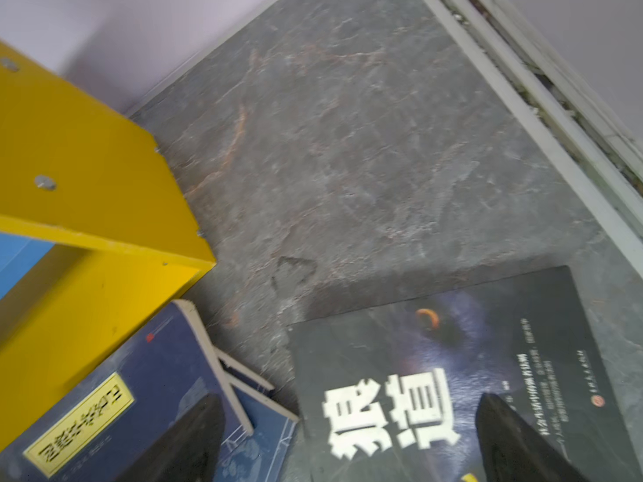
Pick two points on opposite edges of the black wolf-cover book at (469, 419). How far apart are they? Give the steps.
True size ≈ 20.9 cm
Edge pixels: (309, 454), (611, 389)
Size in the image = √((611 - 309)² + (454 - 389)²) = 309 px
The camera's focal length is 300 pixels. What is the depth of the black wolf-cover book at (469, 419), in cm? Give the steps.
Distance = focal length · true size / size in the image = 300 · 20.9 / 309 = 20.3 cm
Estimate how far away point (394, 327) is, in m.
0.223
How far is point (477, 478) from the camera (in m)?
0.198
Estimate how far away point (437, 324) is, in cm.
21.9
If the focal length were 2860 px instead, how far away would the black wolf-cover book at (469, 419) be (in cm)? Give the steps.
Distance = focal length · true size / size in the image = 2860 · 20.9 / 309 = 193.4 cm
